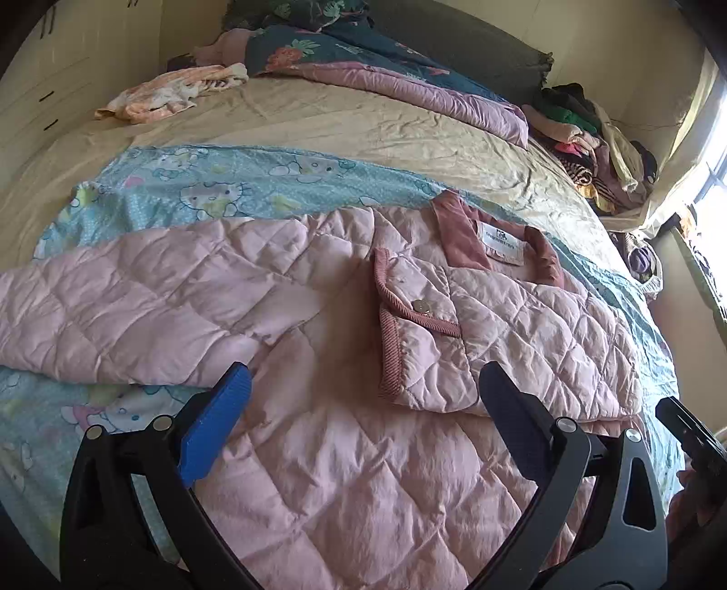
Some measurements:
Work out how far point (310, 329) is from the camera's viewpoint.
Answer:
21.1 cm
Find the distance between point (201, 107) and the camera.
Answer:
54.6 cm
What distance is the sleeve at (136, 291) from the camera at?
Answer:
18.9 cm
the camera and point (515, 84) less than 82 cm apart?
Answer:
No
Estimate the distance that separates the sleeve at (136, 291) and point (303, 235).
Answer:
17.4 cm
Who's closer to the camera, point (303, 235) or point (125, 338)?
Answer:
Point (125, 338)
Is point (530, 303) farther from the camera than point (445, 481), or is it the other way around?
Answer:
Point (530, 303)
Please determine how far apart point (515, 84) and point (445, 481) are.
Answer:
205.9 cm
